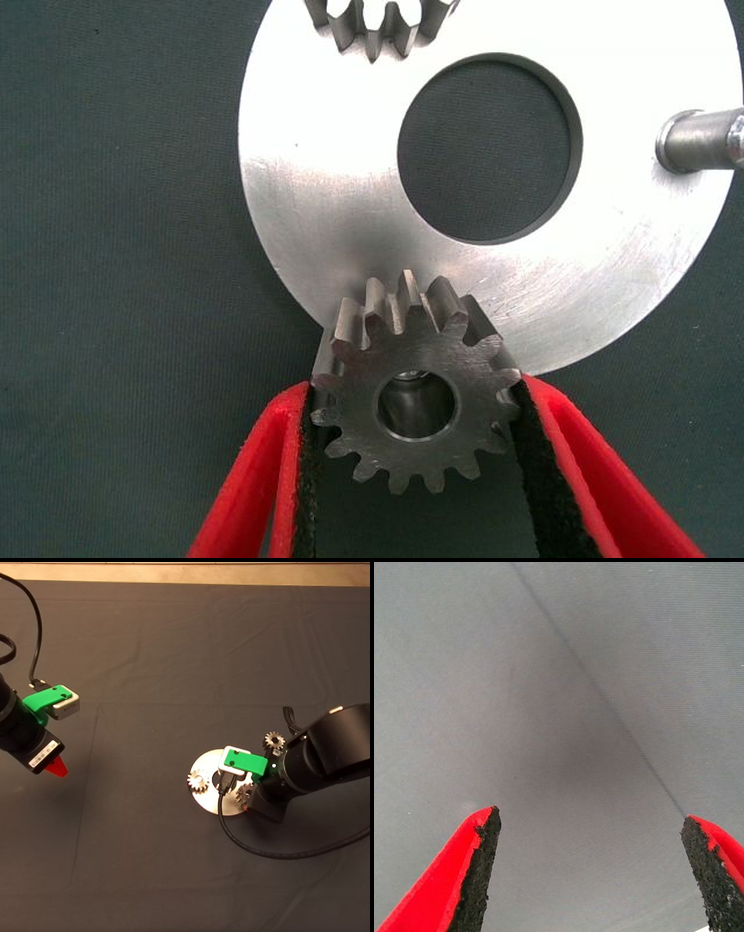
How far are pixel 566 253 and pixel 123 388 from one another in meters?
0.144

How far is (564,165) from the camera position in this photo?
127 millimetres

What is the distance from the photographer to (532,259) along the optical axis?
0.129 m

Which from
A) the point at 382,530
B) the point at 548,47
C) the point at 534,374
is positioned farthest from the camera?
the point at 382,530

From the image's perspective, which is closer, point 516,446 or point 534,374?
point 516,446

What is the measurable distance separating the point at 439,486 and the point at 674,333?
99 mm

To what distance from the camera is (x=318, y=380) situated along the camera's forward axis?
0.276 ft

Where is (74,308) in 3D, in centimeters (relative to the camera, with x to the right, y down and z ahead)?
(-9.4, 0.7, 13.8)

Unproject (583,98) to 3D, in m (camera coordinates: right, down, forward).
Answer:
(0.055, -0.050, 0.117)

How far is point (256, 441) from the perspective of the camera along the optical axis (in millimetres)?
75

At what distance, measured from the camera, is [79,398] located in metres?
0.146

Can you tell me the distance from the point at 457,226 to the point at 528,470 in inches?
2.83

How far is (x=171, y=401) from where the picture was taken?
14.7cm

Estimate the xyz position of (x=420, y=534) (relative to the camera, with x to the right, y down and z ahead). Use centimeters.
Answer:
(1.6, 8.8, 15.9)

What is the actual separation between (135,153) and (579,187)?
0.125 meters

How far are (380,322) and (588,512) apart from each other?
1.69 inches

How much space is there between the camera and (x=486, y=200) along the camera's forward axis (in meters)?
0.130

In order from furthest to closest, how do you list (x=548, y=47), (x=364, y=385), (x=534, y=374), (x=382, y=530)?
(x=382, y=530) > (x=534, y=374) > (x=548, y=47) > (x=364, y=385)

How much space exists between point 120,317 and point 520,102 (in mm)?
135

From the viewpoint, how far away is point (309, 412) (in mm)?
84

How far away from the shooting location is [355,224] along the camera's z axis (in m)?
0.126

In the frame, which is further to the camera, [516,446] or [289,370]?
[289,370]
